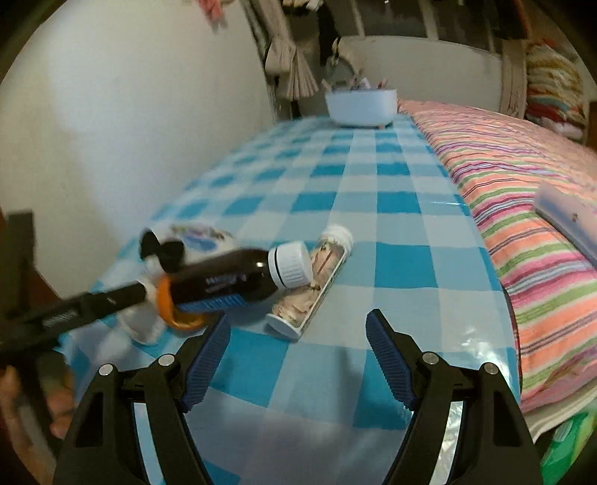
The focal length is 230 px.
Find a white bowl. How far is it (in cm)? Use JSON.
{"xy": [359, 106], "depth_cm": 51.2}
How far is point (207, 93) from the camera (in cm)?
75.6
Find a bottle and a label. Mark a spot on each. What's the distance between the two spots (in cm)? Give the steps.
Bottle: pixel (245, 277), depth ≈ 15.0 cm
Label: pixel (216, 303), depth ≈ 15.7 cm
Difference in the image plane ≈ 3.2 cm
Depth difference = 15.7 - 15.0 = 0.7 cm
Straight-line distance = √(difference in the image plane² + depth difference²) = √(3.2² + 0.7²) = 3.3 cm
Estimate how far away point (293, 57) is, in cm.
114.0
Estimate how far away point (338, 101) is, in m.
0.530
